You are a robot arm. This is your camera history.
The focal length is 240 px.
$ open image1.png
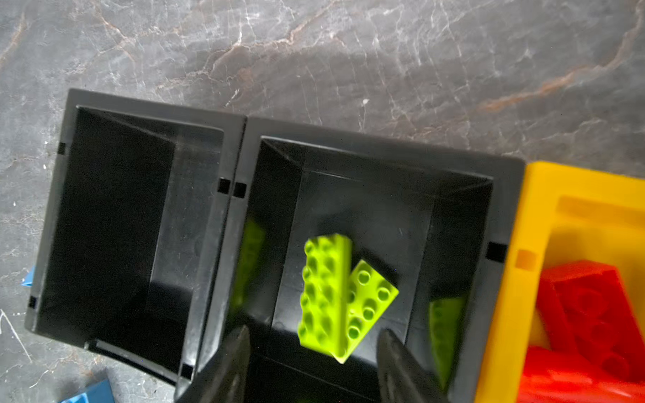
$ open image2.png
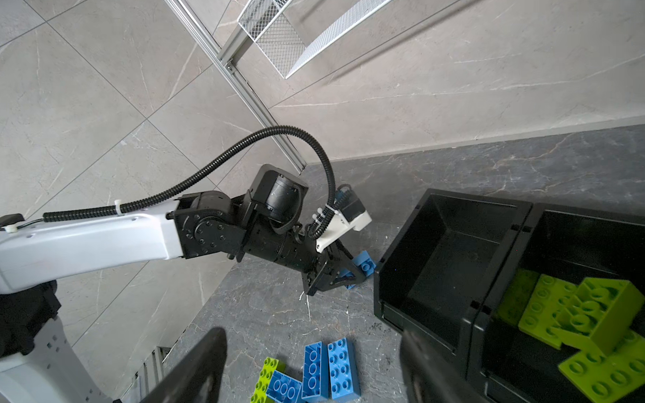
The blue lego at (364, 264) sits 41 cm from the camera.
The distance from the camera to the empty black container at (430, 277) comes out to 34 cm.
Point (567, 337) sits 21 cm from the camera.
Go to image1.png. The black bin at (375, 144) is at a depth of 10 cm.
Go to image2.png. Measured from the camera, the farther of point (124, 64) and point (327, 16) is point (124, 64).
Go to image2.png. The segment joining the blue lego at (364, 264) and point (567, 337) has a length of 24 cm.
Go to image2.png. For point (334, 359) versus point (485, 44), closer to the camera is point (334, 359).
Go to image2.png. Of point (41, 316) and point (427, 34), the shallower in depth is point (41, 316).
